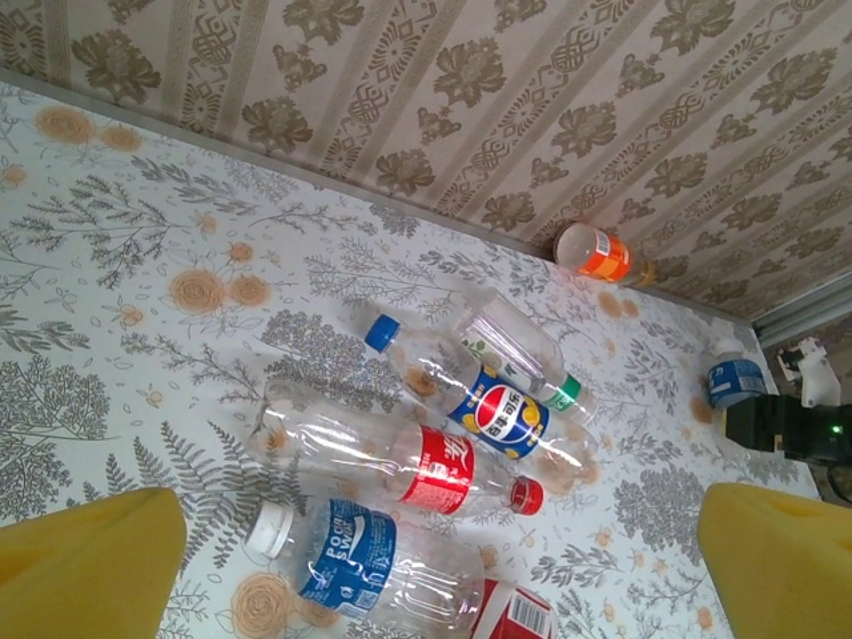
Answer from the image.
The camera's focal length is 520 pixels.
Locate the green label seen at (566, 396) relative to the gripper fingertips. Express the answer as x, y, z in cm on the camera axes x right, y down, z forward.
(13.0, 3.9, 40.7)
